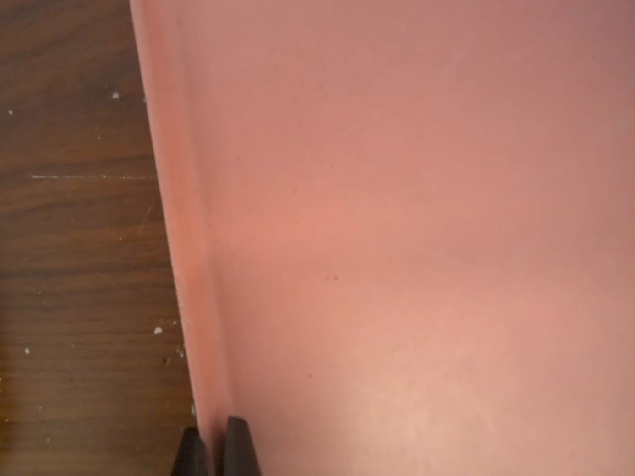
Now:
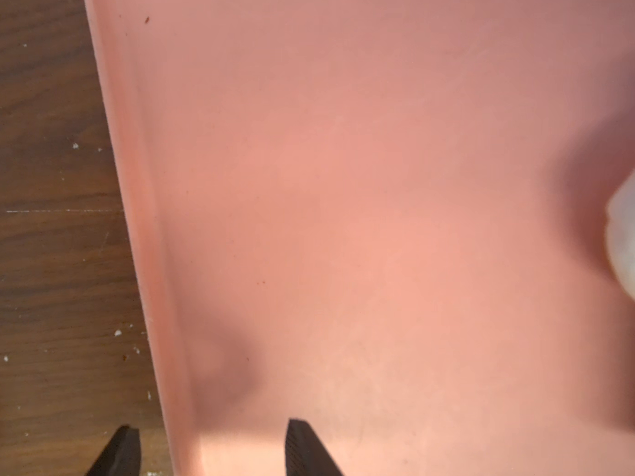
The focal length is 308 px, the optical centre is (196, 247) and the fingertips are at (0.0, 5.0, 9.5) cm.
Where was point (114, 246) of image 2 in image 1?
[157, 223]
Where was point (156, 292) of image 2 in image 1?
[195, 287]
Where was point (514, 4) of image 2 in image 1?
out of view
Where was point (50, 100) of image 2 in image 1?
[86, 36]
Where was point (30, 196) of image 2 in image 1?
[60, 158]
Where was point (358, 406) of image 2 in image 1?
[461, 448]
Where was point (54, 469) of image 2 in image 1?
out of view
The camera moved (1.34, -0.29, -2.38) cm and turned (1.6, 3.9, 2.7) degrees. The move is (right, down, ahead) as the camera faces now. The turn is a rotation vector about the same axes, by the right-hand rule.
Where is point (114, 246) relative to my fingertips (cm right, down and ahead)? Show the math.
Match in image 1: (157, 223)
Lens distortion: small
With the camera's turn undone = (157, 223) rotated by (-1.6, -3.9, -2.7) degrees = (135, 234)
Parallax in x = 135 - 114 = 21 px
Pixels from centre = 135 - 196 = -61 px
Depth = (focal length * move right - pixels from centre * move ahead) / parallax = (308 * 1.34 - (-61) * (-2.38)) / 21 = (412.72 - 145.18) / 21 = 267.54 / 21 = 12.7 cm
Right of the camera = (x - centre x) * depth / focal length = (114 - 196) * 12.7 / 308 = -3.4 cm
Down from the camera = (y - centre y) * depth / focal length = (246 - 247) * 12.7 / 308 = 0.0 cm
From the fingertips = (right, down, depth) - fingertips = (-3.4, 0.0, 12.7) - (0.0, 5.0, 9.5) = (-3.4, -5.0, 3.2) cm
Is that point where the fingertips would close? no
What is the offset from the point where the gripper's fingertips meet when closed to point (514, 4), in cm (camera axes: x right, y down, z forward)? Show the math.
Match in image 1: out of view, so can't triangulate
Depth ~ 10.3 cm
Right of the camera ~ 10.6 cm
Down from the camera ~ -7.6 cm
From the fingertips = (right, down, depth) - fingertips = (10.6, -7.6, 10.3) - (0.0, 5.0, 9.5) = (10.6, -12.6, 0.8) cm
Is that point where the fingertips would close? no
